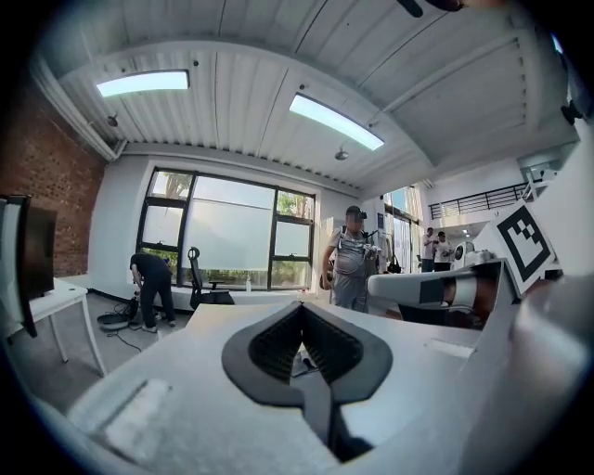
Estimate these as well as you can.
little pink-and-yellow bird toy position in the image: No little pink-and-yellow bird toy in view
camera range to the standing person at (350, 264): 1.5 m
